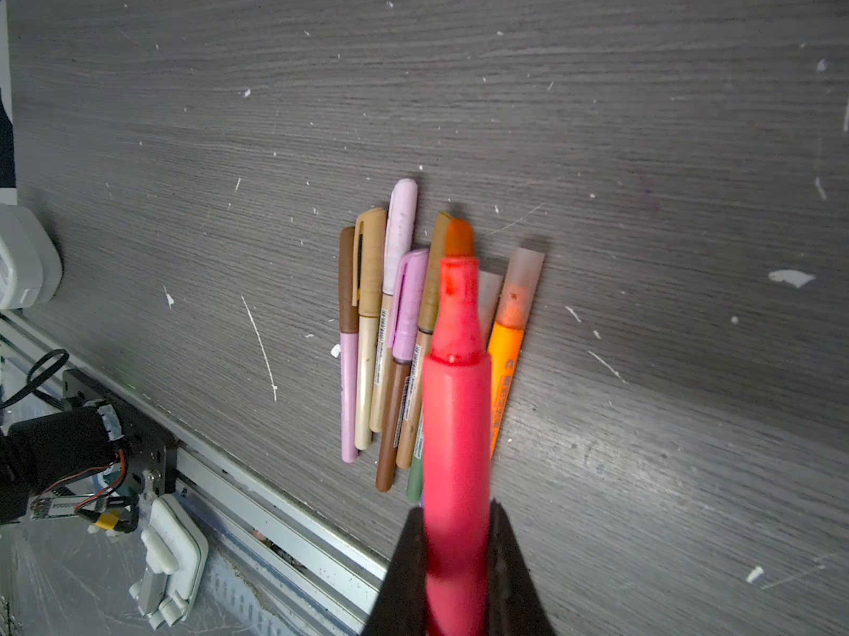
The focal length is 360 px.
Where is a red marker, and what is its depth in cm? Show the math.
Position in the image: (458, 365)
Edge pixels: (425, 427), (489, 428)
Apparent size = sqrt((489 - 425)**2 + (428 - 427)**2) = 64 px
Real size ~ 1.3 cm
Distance = focal length * real size / apparent size = 360 * 1.3 / 64 = 7.3 cm
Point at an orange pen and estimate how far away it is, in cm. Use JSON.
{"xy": [525, 263], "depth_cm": 16.6}
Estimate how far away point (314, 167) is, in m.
0.227
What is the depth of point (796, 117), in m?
0.129
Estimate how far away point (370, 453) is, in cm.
23.1
